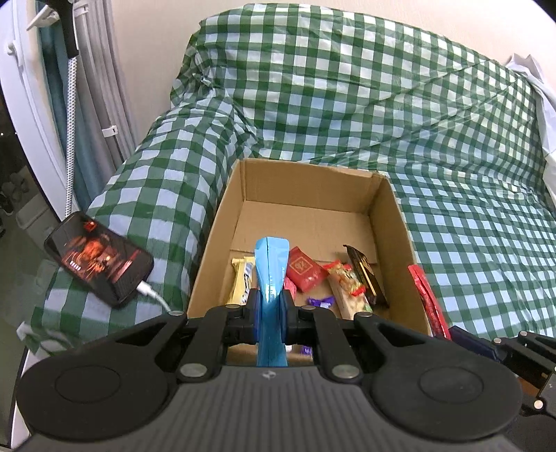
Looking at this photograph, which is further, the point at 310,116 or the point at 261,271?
the point at 310,116

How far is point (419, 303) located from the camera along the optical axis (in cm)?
27.1

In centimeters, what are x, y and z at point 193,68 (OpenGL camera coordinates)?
(-21.7, 46.0, -59.9)

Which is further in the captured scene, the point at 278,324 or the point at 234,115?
the point at 234,115

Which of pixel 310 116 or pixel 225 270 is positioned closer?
pixel 225 270

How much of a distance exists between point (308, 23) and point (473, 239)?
68.6cm

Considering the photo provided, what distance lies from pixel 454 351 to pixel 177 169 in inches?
16.18

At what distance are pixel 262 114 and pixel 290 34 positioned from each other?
0.24m

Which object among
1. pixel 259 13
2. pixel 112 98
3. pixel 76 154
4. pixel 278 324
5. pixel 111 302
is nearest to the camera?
pixel 278 324

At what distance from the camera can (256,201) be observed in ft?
1.70

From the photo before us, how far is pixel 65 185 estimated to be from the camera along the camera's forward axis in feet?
2.54

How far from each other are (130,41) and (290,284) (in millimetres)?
950

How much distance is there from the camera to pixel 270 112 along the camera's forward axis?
63.5cm

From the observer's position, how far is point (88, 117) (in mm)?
569

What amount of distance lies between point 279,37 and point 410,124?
1.388ft

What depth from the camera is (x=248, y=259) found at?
16.21 inches

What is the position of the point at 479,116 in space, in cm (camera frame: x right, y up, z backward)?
(66.1, 36.6, -55.6)

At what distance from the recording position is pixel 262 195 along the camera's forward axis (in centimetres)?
50.6

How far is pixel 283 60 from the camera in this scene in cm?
55.7

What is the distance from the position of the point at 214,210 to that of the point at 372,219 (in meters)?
0.30

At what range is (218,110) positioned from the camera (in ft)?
1.83

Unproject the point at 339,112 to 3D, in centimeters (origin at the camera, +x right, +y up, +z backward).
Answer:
(18.3, 31.7, -62.0)

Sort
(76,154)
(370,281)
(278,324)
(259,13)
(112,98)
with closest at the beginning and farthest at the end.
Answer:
(278,324)
(370,281)
(259,13)
(76,154)
(112,98)
